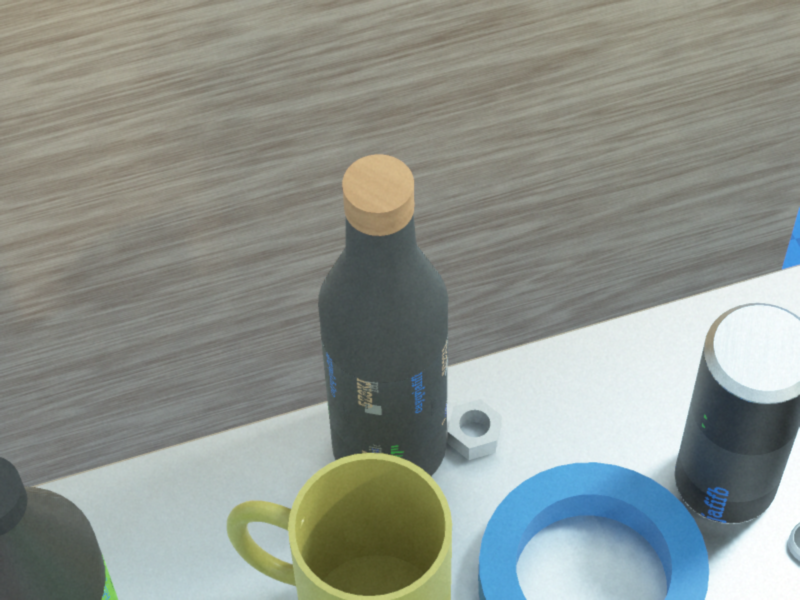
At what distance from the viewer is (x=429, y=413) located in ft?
3.017

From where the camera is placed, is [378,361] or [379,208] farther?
[378,361]

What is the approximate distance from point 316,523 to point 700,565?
0.624 feet

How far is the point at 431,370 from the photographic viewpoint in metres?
0.887

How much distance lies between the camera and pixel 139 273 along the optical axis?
125.4 centimetres

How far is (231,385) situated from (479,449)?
0.464 m

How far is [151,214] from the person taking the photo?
1.204 metres

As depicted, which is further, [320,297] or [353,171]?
[320,297]

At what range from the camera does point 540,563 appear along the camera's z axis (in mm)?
953

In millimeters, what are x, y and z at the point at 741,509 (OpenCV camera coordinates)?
(170, 104, 944)

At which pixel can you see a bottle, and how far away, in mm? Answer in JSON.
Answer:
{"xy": [384, 325], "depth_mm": 846}

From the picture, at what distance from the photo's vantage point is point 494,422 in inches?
38.59

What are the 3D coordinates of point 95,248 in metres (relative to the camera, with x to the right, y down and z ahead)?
(-0.195, -0.033, 1.215)

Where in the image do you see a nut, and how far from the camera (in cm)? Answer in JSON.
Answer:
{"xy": [479, 416], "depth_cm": 99.0}

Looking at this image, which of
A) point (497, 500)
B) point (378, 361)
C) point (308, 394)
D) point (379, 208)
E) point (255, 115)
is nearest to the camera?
point (379, 208)

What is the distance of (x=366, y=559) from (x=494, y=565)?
0.067 metres

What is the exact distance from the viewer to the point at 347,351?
86.3 centimetres

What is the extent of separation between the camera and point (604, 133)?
129.1cm

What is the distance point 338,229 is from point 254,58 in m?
0.202
